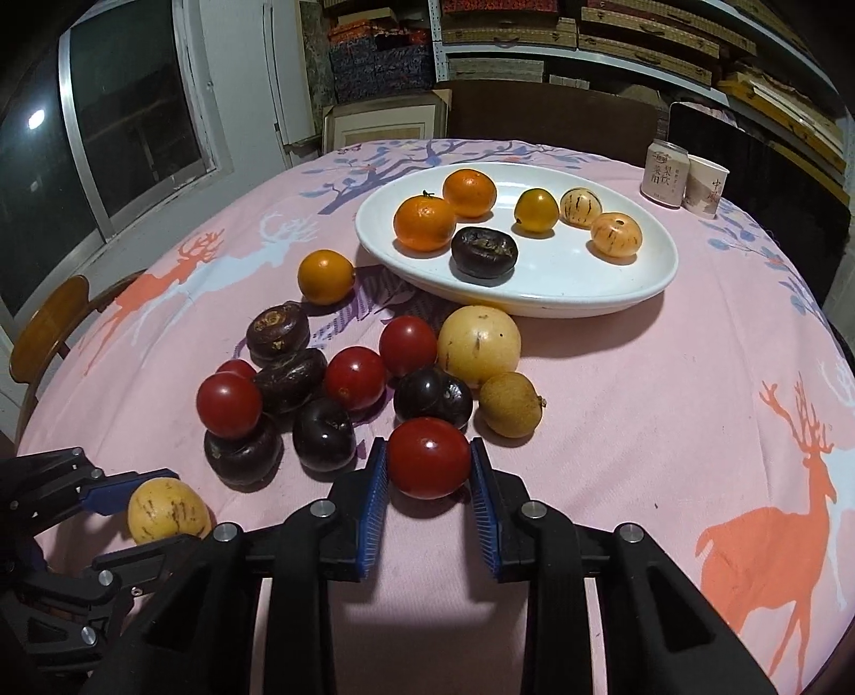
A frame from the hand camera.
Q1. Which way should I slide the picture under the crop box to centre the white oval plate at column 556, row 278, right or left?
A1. Left

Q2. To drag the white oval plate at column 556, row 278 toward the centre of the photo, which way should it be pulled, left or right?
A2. Left

